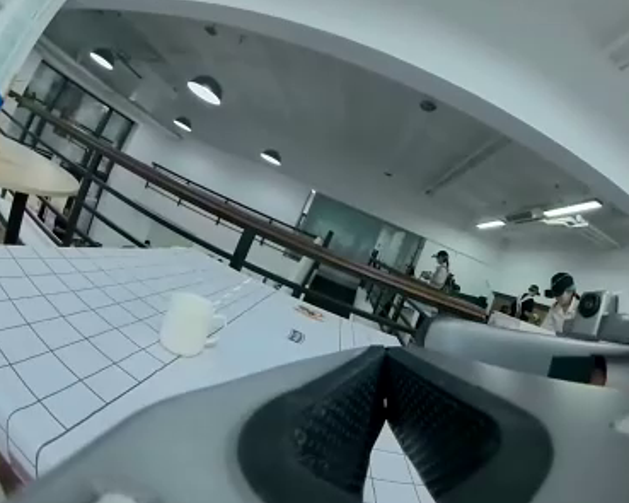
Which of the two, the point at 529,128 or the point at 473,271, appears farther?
the point at 473,271

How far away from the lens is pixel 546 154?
3.861 feet

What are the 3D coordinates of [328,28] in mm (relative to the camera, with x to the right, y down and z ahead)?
(10, -1308, 1216)

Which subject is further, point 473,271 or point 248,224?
point 473,271

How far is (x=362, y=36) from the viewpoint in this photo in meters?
1.19

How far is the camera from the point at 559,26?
3.141 ft

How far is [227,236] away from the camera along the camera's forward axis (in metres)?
7.01

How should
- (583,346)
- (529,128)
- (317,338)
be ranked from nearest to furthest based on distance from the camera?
(583,346) < (317,338) < (529,128)

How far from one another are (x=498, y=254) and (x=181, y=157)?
792.9 cm

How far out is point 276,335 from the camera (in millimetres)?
699

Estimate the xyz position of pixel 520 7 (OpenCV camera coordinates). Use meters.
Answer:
(1.425, -1.841, 1.013)

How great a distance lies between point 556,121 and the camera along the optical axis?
1.03 meters

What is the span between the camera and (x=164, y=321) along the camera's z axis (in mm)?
446

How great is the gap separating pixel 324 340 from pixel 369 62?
60.58 inches

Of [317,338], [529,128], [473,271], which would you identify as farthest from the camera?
[473,271]

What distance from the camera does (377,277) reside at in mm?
1232

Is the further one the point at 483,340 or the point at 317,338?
the point at 317,338

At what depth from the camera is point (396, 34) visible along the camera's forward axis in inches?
46.09

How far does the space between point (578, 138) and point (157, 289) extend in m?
2.25

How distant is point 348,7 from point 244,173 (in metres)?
5.04

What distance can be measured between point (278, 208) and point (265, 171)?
95.0 cm

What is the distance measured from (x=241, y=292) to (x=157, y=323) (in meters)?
0.41

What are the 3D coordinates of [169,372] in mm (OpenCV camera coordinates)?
(-234, 190, 388)
